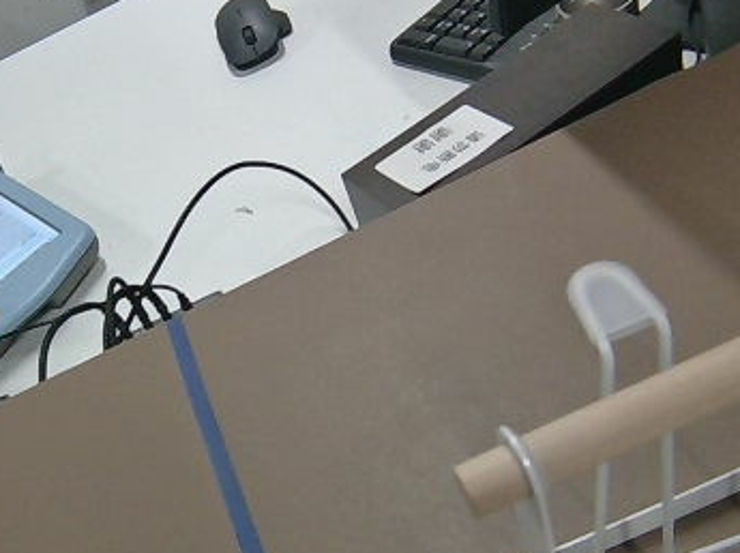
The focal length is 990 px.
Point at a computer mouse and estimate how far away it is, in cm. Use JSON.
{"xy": [252, 28], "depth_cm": 94.1}
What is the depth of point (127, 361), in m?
0.566
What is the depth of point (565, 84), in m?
0.651
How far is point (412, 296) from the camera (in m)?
0.520
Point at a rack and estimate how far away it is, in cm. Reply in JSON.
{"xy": [633, 547], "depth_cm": 38.3}
